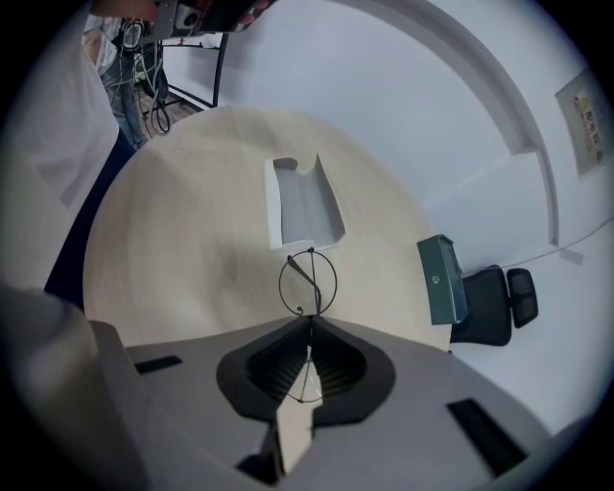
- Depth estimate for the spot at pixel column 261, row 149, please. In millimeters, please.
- Roughly 245 millimeters from the viewpoint.
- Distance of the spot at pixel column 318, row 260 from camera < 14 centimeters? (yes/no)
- No.
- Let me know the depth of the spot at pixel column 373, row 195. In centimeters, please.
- It's 35.7 centimeters away.
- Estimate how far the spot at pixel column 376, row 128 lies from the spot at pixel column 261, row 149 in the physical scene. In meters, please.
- The distance is about 0.778 meters.
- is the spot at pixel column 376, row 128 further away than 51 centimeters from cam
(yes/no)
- Yes.
